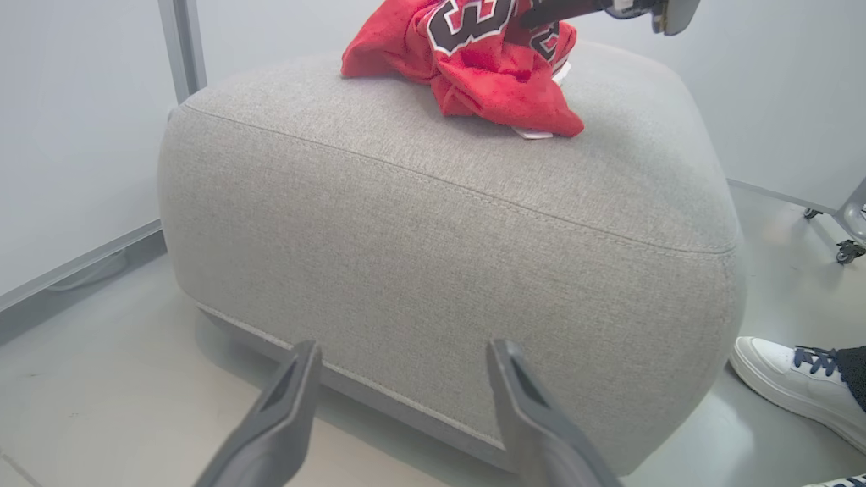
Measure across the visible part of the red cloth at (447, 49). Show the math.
Physical size ≈ 17.7 cm
Opposite edges: (358, 34), (554, 68)
Size in pixels = √((554 - 358)² + (68 - 34)²) = 199 px
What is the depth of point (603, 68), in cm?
56.1
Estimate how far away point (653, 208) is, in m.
0.278
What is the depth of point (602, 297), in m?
0.273
